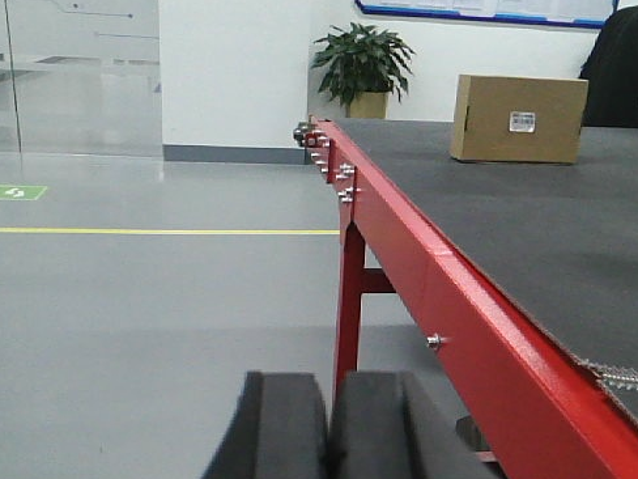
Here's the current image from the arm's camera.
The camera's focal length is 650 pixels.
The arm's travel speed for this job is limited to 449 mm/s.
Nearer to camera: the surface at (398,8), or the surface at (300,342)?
surface at (300,342)
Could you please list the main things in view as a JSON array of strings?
["cardboard box", "long red-framed table with a dark top", "potted plant", "blue-framed wall board", "yellow floor line", "green floor marking", "grey floor", "white wall", "dark gripper fingers"]
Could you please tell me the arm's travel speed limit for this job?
The arm's travel speed limit is 449 mm/s.
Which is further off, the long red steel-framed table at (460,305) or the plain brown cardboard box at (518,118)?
plain brown cardboard box
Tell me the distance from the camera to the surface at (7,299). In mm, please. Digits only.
2236
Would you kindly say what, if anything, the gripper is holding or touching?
The gripper does not appear to be holding or touching any object.
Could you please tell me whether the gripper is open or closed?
Closed or nearly closed
